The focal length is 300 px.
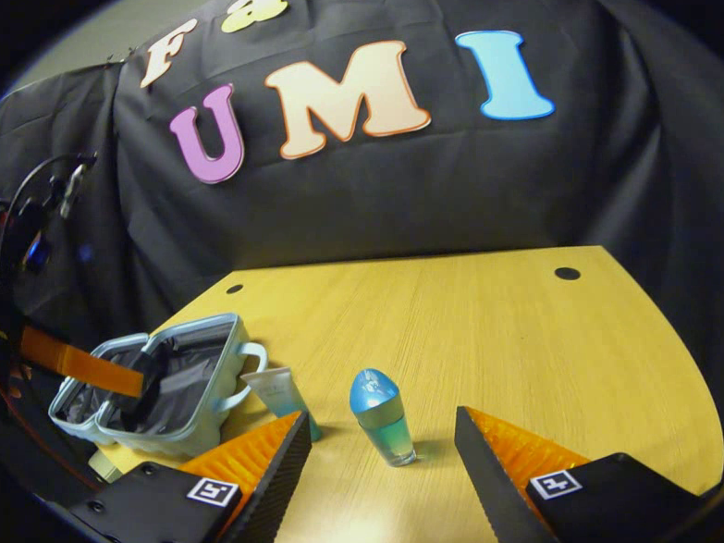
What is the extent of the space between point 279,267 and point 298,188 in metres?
0.31

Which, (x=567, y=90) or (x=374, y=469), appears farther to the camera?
(x=567, y=90)

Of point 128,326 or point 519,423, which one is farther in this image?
point 128,326

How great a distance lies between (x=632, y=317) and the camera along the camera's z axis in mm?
329

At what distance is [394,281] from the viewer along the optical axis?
0.66 meters

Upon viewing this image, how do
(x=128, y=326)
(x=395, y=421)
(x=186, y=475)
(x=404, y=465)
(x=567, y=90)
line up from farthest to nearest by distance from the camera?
(x=128, y=326)
(x=567, y=90)
(x=404, y=465)
(x=395, y=421)
(x=186, y=475)

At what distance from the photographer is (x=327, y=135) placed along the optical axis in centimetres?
67.5

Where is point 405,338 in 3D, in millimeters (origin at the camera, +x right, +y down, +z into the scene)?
(69, 121, 464)

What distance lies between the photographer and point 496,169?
0.60 m

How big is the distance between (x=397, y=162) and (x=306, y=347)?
1.653 feet

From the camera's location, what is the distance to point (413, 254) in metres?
0.76

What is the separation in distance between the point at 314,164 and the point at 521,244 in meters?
0.57

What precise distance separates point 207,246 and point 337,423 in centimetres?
88.7

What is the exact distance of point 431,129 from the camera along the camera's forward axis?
1.995ft

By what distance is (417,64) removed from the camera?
0.55 m

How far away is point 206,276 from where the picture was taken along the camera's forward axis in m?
1.06

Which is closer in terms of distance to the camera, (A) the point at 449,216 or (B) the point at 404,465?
(B) the point at 404,465

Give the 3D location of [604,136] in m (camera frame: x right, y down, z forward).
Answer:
(0.586, -0.396, 0.475)

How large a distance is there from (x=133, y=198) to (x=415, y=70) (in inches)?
47.16

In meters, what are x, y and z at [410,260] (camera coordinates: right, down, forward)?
(0.121, -0.032, 0.748)

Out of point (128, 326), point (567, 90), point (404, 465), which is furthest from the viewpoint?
point (128, 326)

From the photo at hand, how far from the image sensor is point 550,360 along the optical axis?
1.074 ft

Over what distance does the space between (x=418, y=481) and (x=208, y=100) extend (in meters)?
1.09
